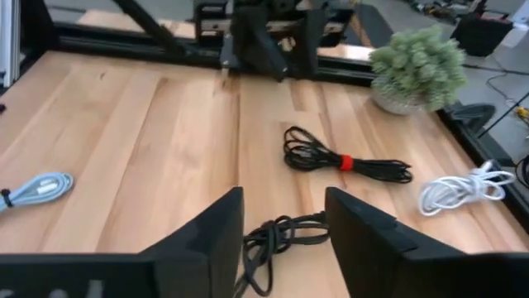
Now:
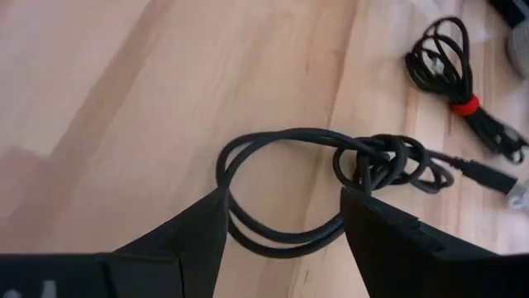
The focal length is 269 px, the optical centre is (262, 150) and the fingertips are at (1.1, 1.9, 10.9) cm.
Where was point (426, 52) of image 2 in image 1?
[293, 149]
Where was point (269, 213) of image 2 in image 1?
out of view
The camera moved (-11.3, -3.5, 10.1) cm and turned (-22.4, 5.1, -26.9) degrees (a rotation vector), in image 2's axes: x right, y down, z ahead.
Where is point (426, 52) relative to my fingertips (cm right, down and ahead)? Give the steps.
Match in image 1: (293, 149)
Lens distortion: small
Without the rotation = (293, 149) rotated by (22.4, -5.1, 26.9) degrees = (293, 52)
Disparity in x = 293 - 426 = -133 px
Pixels from centre = 293 - 262 = 31 px
Depth = (focal length · move right - pixels from centre · move ahead) / disparity = (269 · (-11.3) - 31 · 10.1) / (-133) = (-3039.7 - 313.1) / (-133) = -3352.8 / (-133) = 25.2 cm
Right of the camera ≈ 15.5 cm
Down from the camera ≈ -9.3 cm
Offset = (right, down, depth) - fingertips = (15.5, -9.3, 25.2) - (1.1, 1.9, 10.9) = (14.4, -11.2, 14.3) cm
Between the fingers? no
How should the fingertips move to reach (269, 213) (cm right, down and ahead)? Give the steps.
Match in image 1: out of view, so can't triangulate
Estimated depth ≈ 16.2 cm
Right of the camera = (x - centre x) · depth / focal length = (269 - 262) · 16.2 / 269 = 0.4 cm
Down from the camera = (y - centre y) · depth / focal length = (213 - 150) · 16.2 / 269 = 3.8 cm
Offset = (right, down, depth) - fingertips = (0.4, 3.8, 16.2) - (1.1, 1.9, 10.9) = (-0.7, 1.9, 5.3) cm
Between the fingers? no
